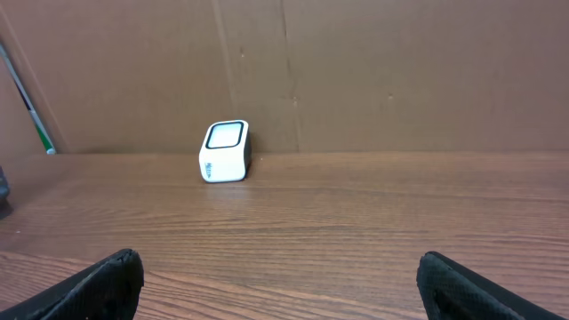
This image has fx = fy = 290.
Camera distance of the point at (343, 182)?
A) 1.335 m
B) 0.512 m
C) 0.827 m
B
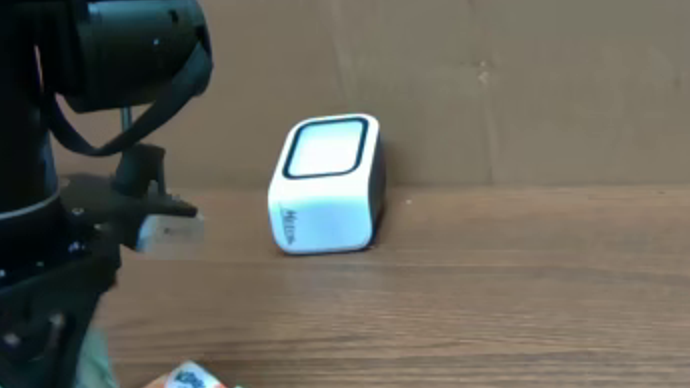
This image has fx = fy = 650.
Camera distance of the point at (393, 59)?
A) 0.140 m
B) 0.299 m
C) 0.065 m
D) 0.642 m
D
